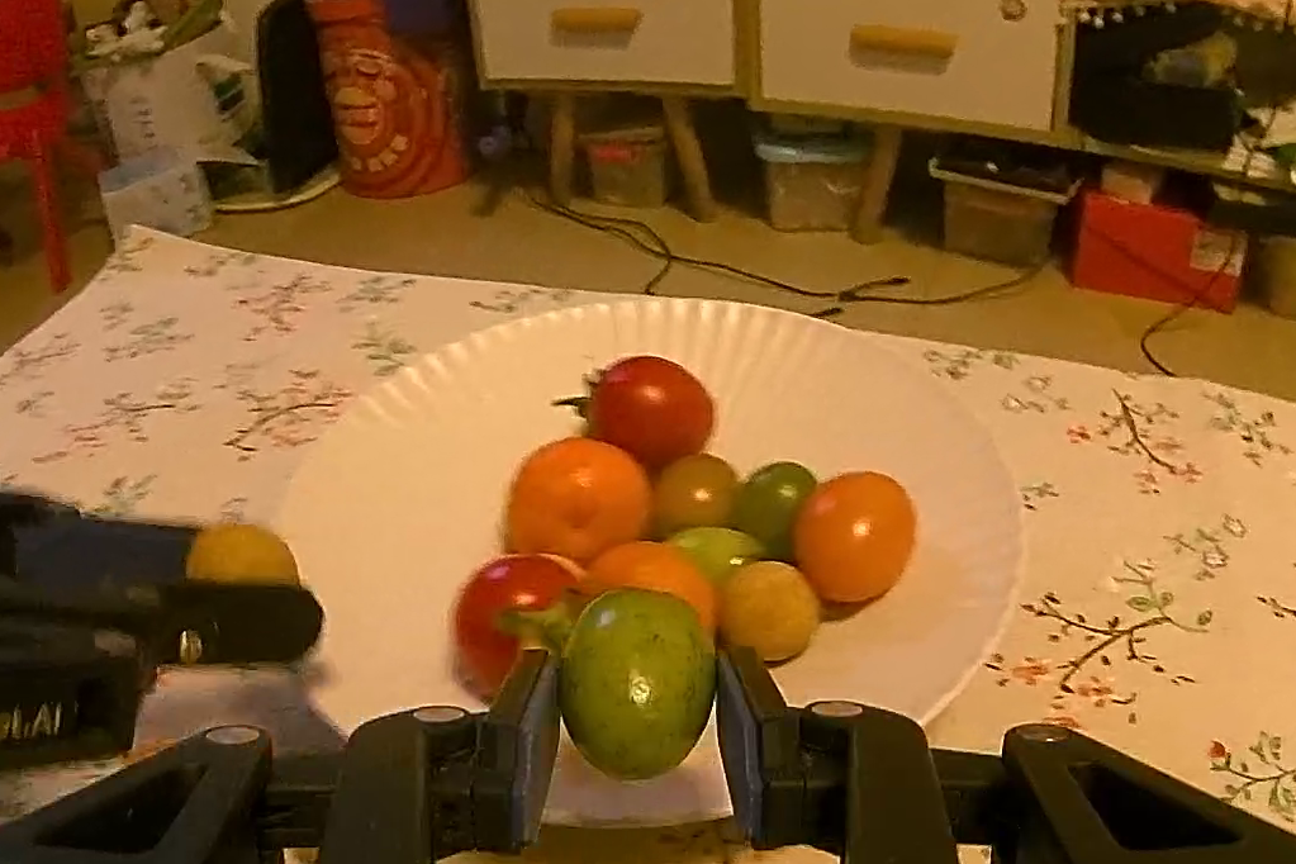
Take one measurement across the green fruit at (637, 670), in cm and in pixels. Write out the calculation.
True size ≈ 3.0 cm
Edge pixels: (637, 588), (637, 779)
Size in the image = 779 - 588 = 191 px
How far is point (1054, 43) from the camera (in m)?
0.920
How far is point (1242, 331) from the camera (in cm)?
98.0
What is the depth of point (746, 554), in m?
0.254
